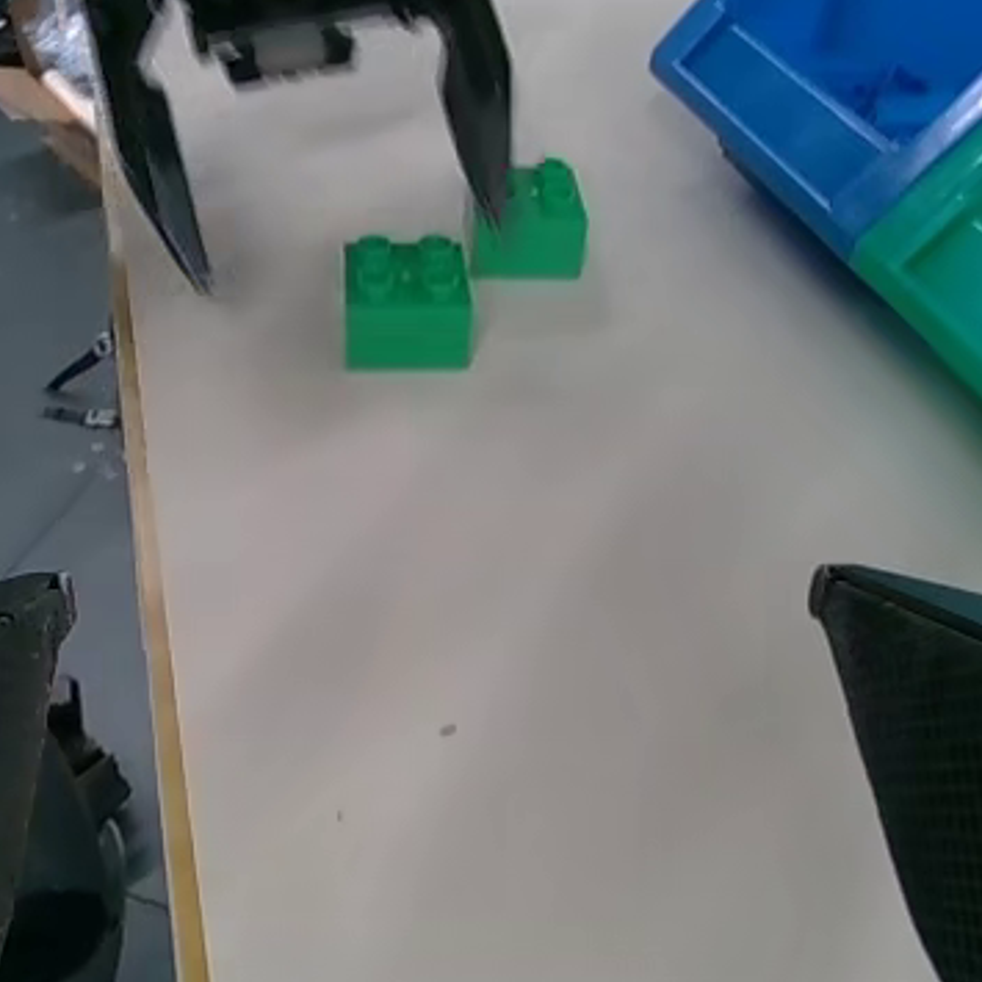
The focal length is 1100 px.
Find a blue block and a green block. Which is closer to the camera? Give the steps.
Blue block: pixel (889, 6), depth ≈ 34.5 cm
Green block: pixel (408, 297), depth ≈ 27.1 cm
Depths: 27.1 < 34.5
Answer: green block
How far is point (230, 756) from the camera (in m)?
0.20
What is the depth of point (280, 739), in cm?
20.4
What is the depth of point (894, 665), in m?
0.09
